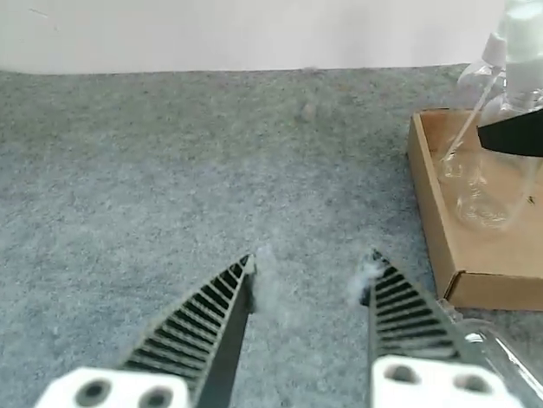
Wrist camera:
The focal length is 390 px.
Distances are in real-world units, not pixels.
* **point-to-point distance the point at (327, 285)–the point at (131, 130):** 0.26 m
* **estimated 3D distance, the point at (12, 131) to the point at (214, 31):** 0.24 m
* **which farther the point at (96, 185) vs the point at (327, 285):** the point at (96, 185)
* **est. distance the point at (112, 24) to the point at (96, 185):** 0.21 m
